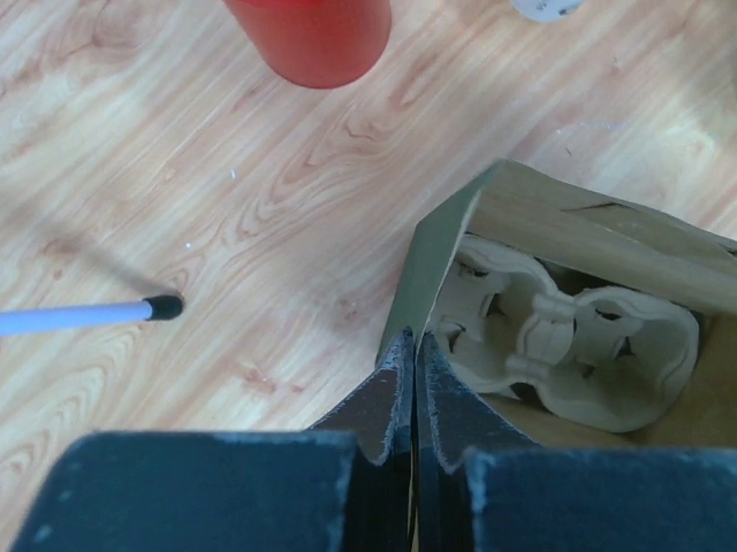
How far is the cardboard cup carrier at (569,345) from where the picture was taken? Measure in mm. 357 mm
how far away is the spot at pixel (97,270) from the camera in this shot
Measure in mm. 405 mm
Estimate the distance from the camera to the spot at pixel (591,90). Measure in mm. 371 mm
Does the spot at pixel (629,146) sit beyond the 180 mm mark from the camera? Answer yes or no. Yes
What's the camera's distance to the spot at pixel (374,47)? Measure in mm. 357 mm
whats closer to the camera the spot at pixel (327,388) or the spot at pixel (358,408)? The spot at pixel (358,408)
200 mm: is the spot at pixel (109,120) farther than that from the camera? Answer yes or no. Yes
